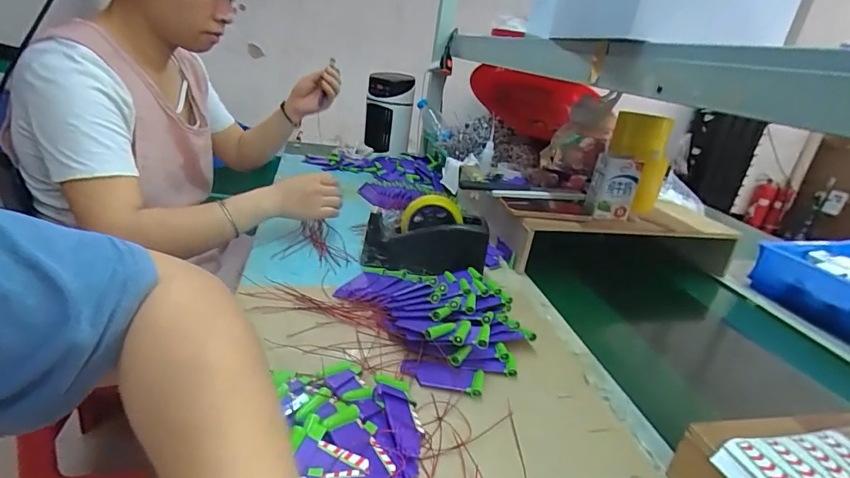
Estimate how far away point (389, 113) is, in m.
1.169
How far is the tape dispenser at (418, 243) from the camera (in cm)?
66.0
